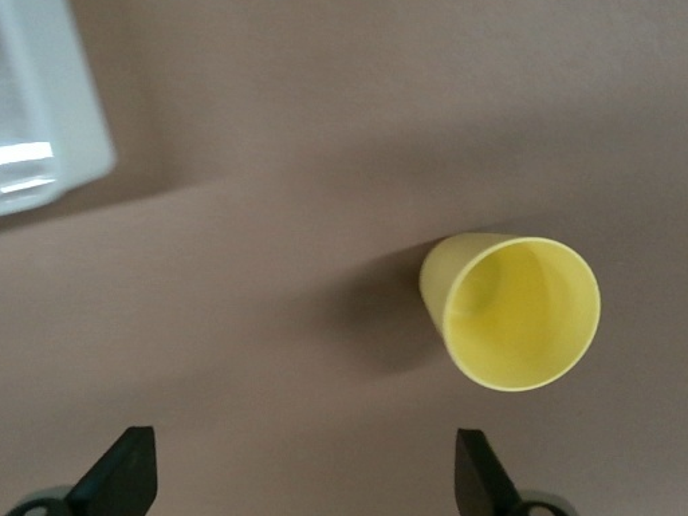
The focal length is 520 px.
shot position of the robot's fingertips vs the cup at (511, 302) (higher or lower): lower
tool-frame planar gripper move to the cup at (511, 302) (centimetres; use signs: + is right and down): 11, -3
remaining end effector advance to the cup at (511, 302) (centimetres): 13
